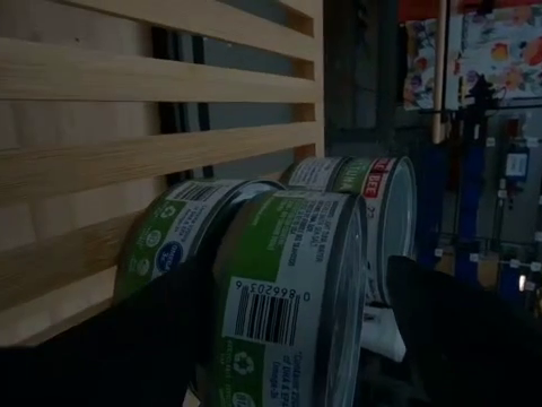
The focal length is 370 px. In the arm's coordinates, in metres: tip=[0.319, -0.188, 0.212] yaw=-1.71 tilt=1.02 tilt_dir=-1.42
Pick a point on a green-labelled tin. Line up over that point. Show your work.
Green-labelled tin: pixel (289, 271)
Where the gripper would land: (298, 268)
Offset right in the image ≈ -0.016 m
Offset up in the image ≈ 0.004 m
Image right, in the arm's axes = (cos(yaw), sin(yaw)) = (cos(-1.71), sin(-1.71)) = (-0.139, -0.990)
Image up, in the arm's axes = (-sin(yaw), cos(yaw)) = (0.990, -0.139)
Move = offset right * image right + offset up * image up = -0.016 * (-0.139, -0.990) + 0.004 * (0.990, -0.139) = (0.006, 0.015) m
New position = tip + move = (0.319, -0.188) + (0.006, 0.015) = (0.325, -0.173) m
Length of the move = sqrt(0.006^2 + 0.015^2) = 0.016 m
Lined up before moving (within 0.02 m)? 0.016 < 0.02, so yes
